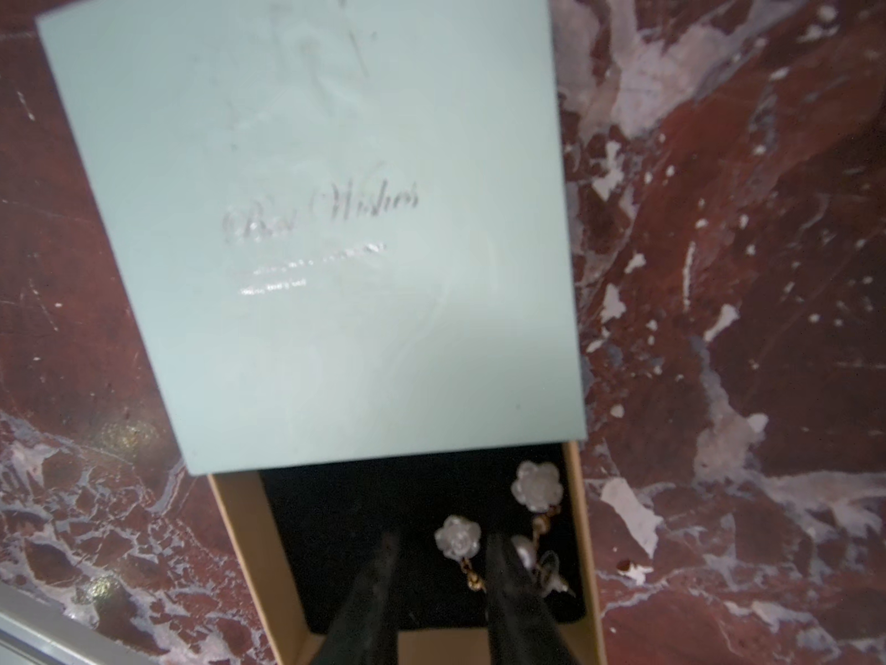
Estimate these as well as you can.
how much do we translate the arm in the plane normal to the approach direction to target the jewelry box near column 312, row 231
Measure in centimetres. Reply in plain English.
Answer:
2.5 centimeters to the left and 7.2 centimeters up, then it's aligned.
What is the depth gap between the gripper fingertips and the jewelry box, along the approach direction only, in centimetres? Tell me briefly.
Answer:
Estimated 1.0 centimeters.
